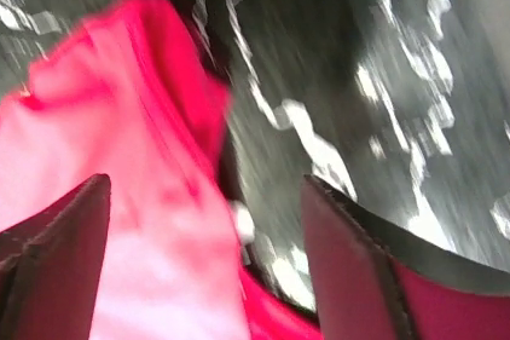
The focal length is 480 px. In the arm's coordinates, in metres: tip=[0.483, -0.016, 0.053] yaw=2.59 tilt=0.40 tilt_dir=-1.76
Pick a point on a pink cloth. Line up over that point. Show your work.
Pink cloth: at (122, 104)
Going straight down, the gripper lands at: (218, 128)
Error right in the picture ≈ -0.036 m
Error up in the picture ≈ 0.009 m
Picture right, in the arm's axes = (cos(yaw), sin(yaw)) = (cos(2.59), sin(2.59)) = (-0.852, 0.524)
Picture up, in the arm's axes = (-sin(yaw), cos(yaw)) = (-0.524, -0.852)
Move = error right * picture right + error up * picture up = -0.036 * (-0.852, 0.524) + 0.009 * (-0.524, -0.852) = (0.026, -0.027) m
Goal = tip + move = (0.483, -0.016) + (0.026, -0.027) = (0.509, -0.043) m
Length of the move = sqrt(0.026^2 + (-0.027)^2) = 0.037 m
Lined up before the move (within 0.02 m)? 0.037 >= 0.02, so no
